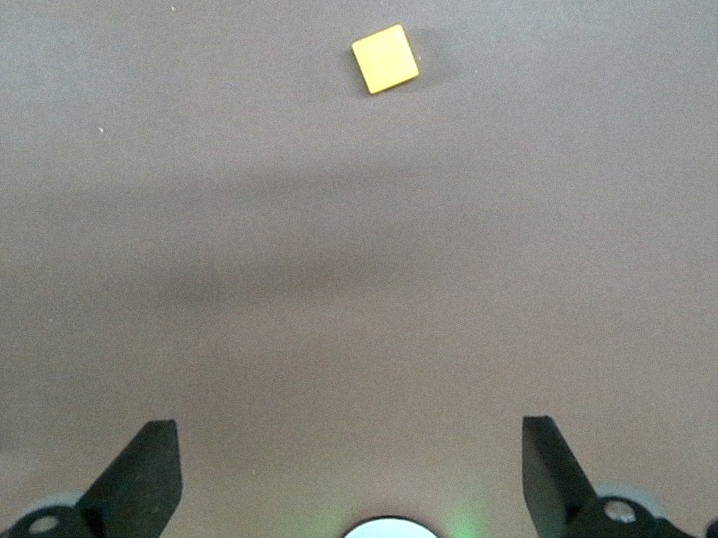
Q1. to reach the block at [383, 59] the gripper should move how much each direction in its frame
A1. Right 0.9cm, up 16.1cm, forward 41.3cm

